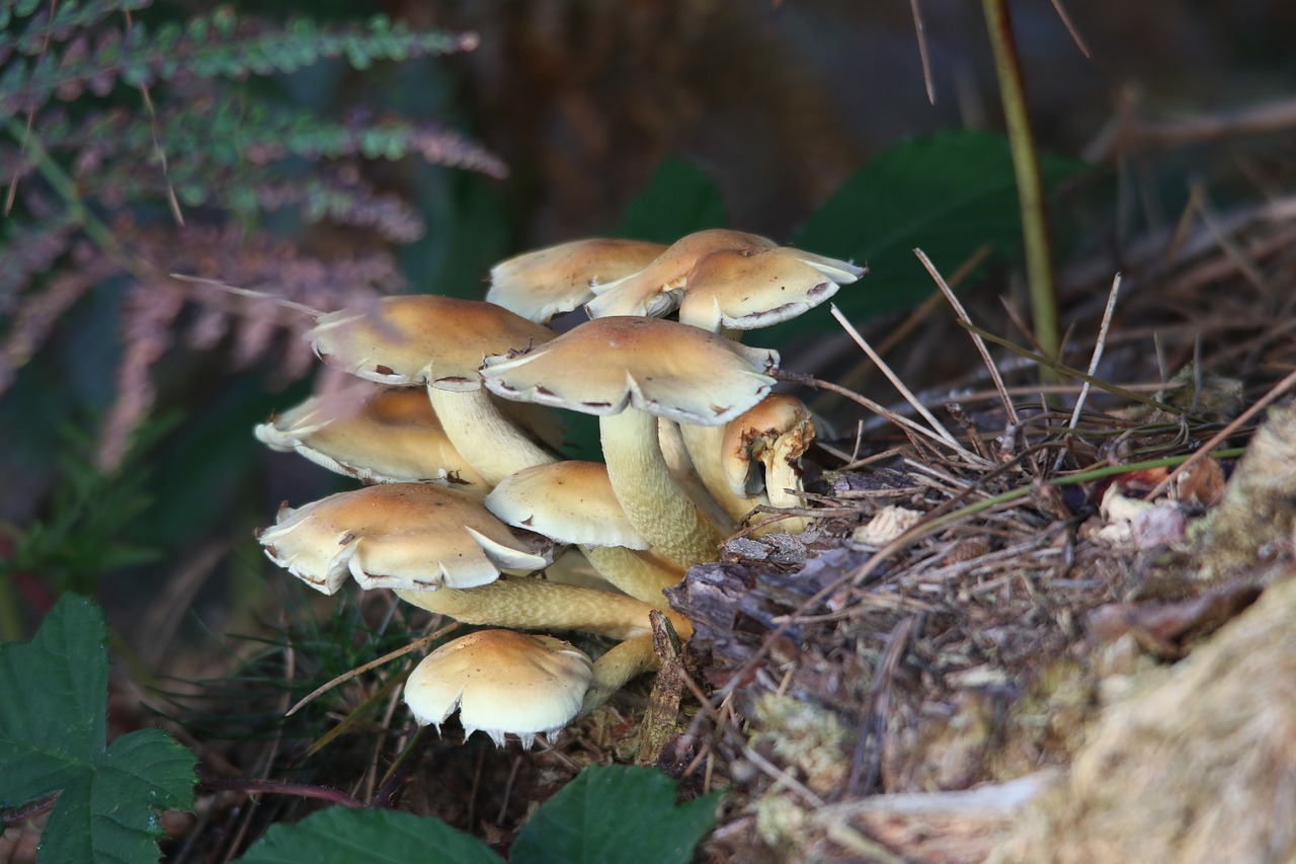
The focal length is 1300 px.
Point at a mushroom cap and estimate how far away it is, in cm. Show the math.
Position in the image: (637, 370)
Opposite edges: (481, 370), (772, 378)
Apparent size = √((772 − 481)² + (378 − 370)²) = 291 px
True size ≈ 4.2 cm
Distance from the camera = focal length × true size ÷ apparent size = 1300 × 4.2 ÷ 291 = 18.8 cm
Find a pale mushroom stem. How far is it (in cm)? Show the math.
Position in the image: (542, 608)
Opposite edges: (397, 595), (690, 625)
Apparent size = √((690 − 397)² + (625 − 595)²) = 295 px
True size ≈ 5.0 cm
Distance from the camera = focal length × true size ÷ apparent size = 1300 × 5.0 ÷ 295 = 22.0 cm
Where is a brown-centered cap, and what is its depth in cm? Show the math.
Position in the image: (397, 541)
Opposite edges: (259, 536), (550, 557)
Apparent size = √((550 − 259)² + (557 − 536)²) = 292 px
True size ≈ 4.5 cm
Distance from the camera = focal length × true size ÷ apparent size = 1300 × 4.5 ÷ 292 = 20.0 cm
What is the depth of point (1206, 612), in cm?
16.3
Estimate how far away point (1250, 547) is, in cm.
17.0
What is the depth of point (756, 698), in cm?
18.3
